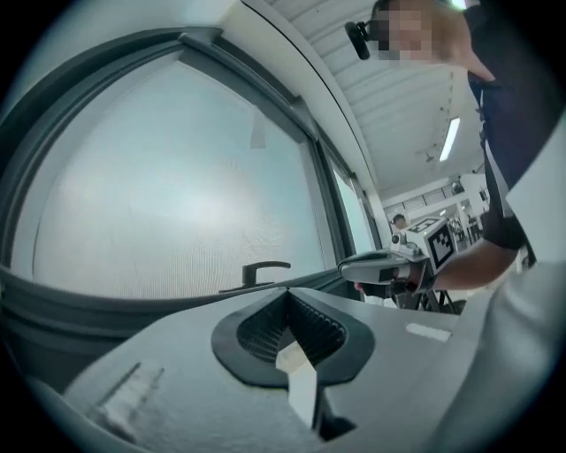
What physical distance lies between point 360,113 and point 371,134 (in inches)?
18.90

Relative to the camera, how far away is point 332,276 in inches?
15.76

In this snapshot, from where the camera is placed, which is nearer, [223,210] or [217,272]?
[217,272]

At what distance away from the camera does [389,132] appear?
5.107 ft

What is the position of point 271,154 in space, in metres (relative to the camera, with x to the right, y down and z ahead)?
(-0.044, -0.256, 0.475)

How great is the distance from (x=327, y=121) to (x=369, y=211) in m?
1.57

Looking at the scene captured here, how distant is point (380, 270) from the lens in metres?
0.15

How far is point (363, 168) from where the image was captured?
6.716 ft

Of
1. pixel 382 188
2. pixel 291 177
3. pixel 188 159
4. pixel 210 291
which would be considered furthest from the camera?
pixel 382 188

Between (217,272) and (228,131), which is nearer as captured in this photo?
(217,272)

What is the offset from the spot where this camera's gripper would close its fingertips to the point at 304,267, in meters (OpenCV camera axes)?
(0.060, 0.095, 0.305)

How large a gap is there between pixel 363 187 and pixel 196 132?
3.12m

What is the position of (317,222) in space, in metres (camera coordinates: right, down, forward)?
(0.152, 0.003, 0.578)

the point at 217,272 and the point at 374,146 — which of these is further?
the point at 374,146

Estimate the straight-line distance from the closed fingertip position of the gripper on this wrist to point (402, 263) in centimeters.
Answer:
15.9

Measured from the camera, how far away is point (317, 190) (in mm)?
609

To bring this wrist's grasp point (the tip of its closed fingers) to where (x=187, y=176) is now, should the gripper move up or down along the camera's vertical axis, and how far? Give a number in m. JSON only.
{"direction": "up", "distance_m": 0.143}

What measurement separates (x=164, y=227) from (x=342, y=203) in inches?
25.67

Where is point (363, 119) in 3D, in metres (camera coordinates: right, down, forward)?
(1.098, -1.422, 1.409)

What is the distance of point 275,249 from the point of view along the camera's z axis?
344 millimetres

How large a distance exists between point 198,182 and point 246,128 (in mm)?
299

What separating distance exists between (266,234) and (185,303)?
23.4 centimetres

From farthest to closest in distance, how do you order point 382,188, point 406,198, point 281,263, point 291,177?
point 382,188 → point 406,198 → point 291,177 → point 281,263

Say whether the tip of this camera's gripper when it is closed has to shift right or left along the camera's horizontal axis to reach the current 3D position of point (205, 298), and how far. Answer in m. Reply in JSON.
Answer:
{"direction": "left", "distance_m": 0.112}

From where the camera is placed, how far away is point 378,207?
2594 millimetres

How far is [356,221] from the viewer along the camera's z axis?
1.31m

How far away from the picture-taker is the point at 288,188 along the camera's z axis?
0.49 metres
